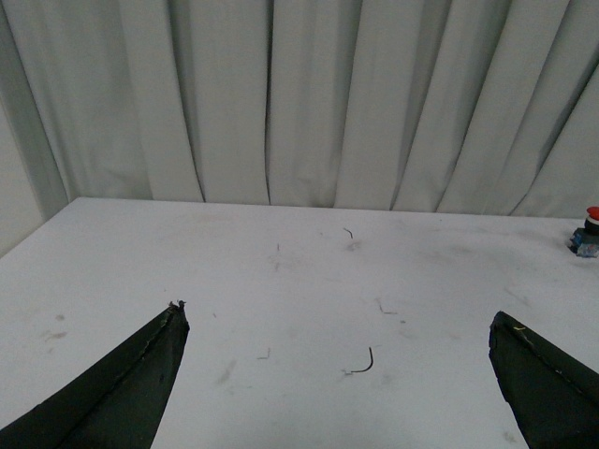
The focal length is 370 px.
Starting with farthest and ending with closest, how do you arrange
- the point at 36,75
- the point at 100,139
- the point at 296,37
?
the point at 100,139, the point at 36,75, the point at 296,37

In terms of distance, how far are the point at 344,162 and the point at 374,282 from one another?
22.0 cm

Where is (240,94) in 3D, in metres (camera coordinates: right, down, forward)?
(-0.092, -0.206, 0.569)

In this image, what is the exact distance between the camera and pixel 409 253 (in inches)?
23.30

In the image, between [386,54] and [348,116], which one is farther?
[348,116]

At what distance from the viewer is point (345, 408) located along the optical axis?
0.358 meters

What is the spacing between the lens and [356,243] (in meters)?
0.609

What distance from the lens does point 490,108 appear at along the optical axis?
0.565 meters

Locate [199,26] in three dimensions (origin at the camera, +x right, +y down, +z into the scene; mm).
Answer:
(-140, -285, 518)

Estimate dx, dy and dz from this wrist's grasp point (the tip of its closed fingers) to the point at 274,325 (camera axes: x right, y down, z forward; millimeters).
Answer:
(-39, 93, 347)

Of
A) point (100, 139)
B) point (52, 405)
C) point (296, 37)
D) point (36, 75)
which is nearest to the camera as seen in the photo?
point (52, 405)

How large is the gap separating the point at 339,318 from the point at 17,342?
36.7cm

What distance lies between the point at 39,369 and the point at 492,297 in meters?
0.551

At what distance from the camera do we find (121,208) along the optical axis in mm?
681

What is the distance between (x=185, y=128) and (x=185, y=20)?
15.7 centimetres

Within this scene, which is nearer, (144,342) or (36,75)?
(144,342)

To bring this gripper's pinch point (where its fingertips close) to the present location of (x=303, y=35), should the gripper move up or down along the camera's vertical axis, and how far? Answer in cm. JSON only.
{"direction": "up", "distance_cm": 29.7}

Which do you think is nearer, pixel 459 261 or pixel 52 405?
pixel 52 405

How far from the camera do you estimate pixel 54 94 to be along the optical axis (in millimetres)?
582

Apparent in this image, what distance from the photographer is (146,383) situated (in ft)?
0.261

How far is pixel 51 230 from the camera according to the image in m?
0.611

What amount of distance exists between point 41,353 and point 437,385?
0.423 meters

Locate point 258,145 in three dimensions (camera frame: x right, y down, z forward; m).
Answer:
(-0.069, -0.140, 0.620)

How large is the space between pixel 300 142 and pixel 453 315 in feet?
1.157

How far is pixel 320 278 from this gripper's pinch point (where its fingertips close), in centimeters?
43.2

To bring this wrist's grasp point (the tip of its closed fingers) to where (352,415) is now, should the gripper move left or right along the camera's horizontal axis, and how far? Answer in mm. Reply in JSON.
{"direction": "right", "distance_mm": 41}

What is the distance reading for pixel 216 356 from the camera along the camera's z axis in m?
0.403
